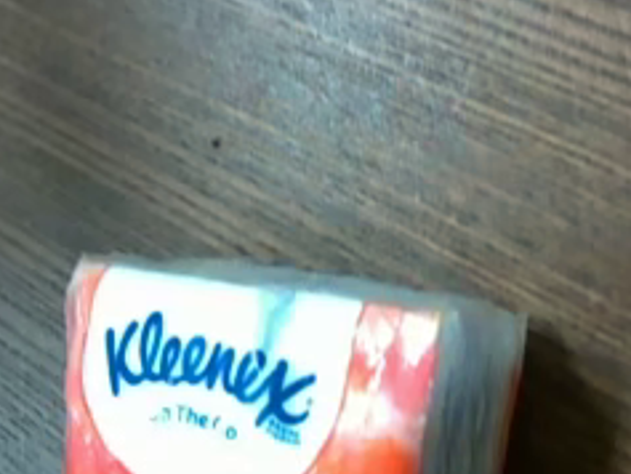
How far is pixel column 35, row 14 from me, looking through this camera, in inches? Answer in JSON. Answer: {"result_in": 5.8}
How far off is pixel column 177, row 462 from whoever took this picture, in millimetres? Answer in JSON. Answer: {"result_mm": 94}
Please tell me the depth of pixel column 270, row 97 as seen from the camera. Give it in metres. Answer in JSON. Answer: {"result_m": 0.126}
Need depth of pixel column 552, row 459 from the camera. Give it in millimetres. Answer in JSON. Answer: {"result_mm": 104}
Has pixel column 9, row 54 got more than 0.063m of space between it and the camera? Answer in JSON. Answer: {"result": true}
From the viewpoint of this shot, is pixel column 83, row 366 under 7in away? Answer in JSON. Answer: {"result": true}
